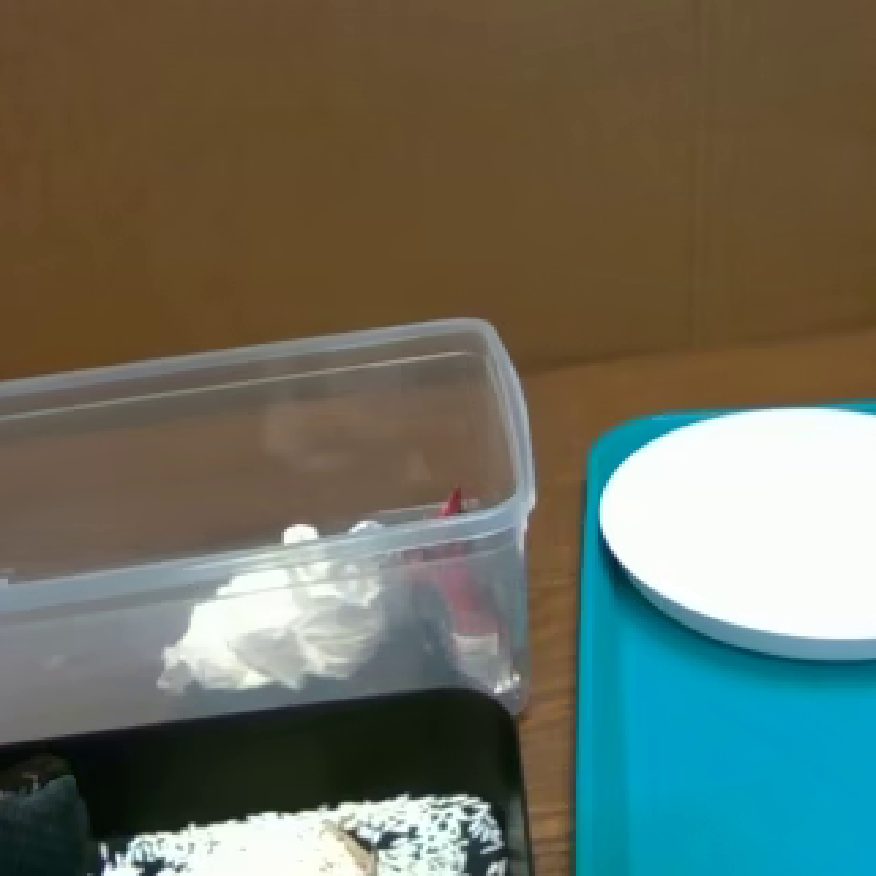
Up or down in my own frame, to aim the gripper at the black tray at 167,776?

Down

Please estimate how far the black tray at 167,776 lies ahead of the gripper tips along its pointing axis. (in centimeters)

14.7 cm

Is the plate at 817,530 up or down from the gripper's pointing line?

Down

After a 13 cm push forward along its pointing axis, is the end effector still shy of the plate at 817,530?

Yes

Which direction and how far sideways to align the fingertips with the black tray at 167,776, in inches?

Left 4.4 in

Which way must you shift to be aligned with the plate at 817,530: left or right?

Right

